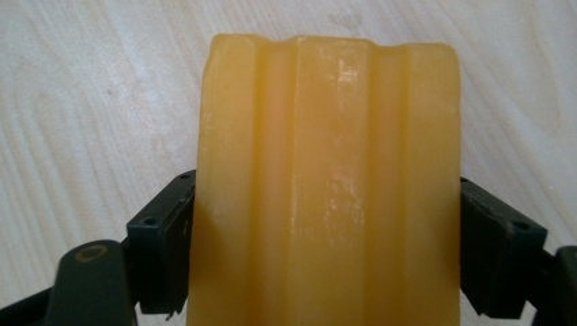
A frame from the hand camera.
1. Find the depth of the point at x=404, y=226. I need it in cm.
Roughly 7.0 cm.
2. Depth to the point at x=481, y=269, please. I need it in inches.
Estimated at 2.7 in.
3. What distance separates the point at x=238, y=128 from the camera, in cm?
I'd estimate 7.3 cm.
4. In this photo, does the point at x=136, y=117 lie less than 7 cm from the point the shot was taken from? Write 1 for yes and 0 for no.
0
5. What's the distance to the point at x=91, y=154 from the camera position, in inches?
The camera is 4.3 in from the point at x=91, y=154.
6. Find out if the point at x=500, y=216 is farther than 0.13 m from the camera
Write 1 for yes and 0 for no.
0
